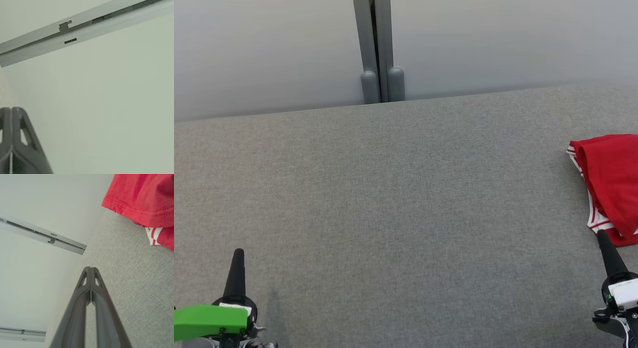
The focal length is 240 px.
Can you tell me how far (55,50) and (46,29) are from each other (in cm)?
7.4

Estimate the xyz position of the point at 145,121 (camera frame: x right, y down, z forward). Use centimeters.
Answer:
(19.9, 12.1, 93.6)

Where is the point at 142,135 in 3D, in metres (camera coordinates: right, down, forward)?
(0.200, 0.177, 0.974)

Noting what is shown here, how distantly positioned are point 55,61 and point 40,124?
0.26 meters

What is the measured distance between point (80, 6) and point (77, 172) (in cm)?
70.7

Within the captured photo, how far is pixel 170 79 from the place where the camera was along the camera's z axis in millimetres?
844

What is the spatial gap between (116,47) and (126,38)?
0.03m

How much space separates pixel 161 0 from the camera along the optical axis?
70.1 cm

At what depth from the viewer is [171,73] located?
83.2cm

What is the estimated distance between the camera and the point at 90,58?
2.516ft

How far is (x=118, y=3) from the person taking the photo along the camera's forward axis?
68.6 cm

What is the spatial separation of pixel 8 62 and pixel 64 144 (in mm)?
411

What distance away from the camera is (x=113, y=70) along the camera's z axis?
31.59 inches

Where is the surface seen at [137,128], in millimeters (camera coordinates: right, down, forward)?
(177, 151, 952)

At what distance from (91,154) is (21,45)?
1.774 feet

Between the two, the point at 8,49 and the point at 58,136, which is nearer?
the point at 8,49

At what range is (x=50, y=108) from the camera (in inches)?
33.58

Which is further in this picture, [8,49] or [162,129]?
[162,129]

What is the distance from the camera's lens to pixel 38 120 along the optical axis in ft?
2.85

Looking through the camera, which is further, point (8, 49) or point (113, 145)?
point (113, 145)

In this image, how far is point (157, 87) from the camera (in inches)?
33.72
